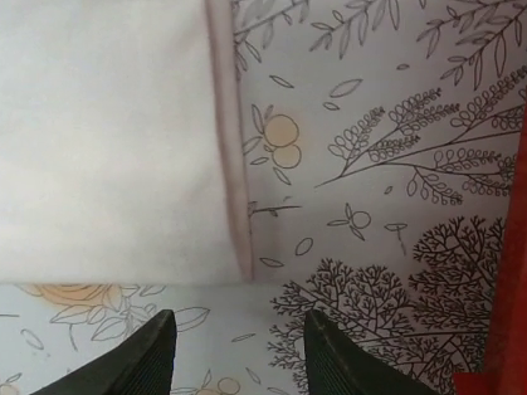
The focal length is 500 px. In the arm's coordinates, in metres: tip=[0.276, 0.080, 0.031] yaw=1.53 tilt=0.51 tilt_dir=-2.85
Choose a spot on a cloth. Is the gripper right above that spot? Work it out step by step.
Cloth: pixel (37, 135)
Going straight down, the gripper lands at: (251, 288)
Error right in the image: about -0.071 m
Error up in the image: about 0.050 m
Image right, in the arm's axes = (cos(yaw), sin(yaw)) = (cos(1.53), sin(1.53)) = (0.041, 0.999)
Image up, in the arm's axes = (-sin(yaw), cos(yaw)) = (-0.999, 0.041)
Move = error right * image right + error up * image up = -0.071 * (0.041, 0.999) + 0.050 * (-0.999, 0.041) = (-0.053, -0.069) m
Target = tip + move = (0.276, 0.080) + (-0.053, -0.069) = (0.223, 0.011) m
Distance to move = sqrt((-0.053)^2 + (-0.069)^2) = 0.087 m
Lined up (within 0.02 m)? 0.087 >= 0.02, so no
